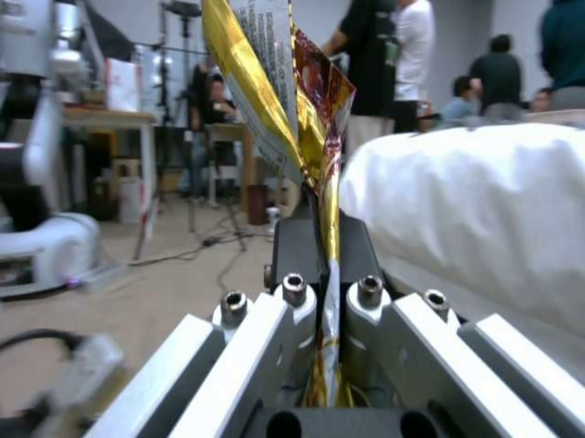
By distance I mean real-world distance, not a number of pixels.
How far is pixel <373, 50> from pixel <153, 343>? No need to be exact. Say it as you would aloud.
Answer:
one hundred forty-nine centimetres
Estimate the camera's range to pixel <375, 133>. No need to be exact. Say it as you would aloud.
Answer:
one hundred seventy-one centimetres
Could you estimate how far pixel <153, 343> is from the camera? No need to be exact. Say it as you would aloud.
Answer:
one hundred two centimetres
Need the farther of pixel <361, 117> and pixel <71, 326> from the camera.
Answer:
pixel <361, 117>
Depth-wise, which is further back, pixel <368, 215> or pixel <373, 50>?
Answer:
pixel <373, 50>
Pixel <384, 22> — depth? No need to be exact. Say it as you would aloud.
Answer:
one hundred fifty-nine centimetres
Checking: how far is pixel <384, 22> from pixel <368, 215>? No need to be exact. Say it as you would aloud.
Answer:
one hundred thirty-one centimetres
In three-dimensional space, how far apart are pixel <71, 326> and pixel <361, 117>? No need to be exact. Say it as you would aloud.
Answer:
one hundred fifty-five centimetres
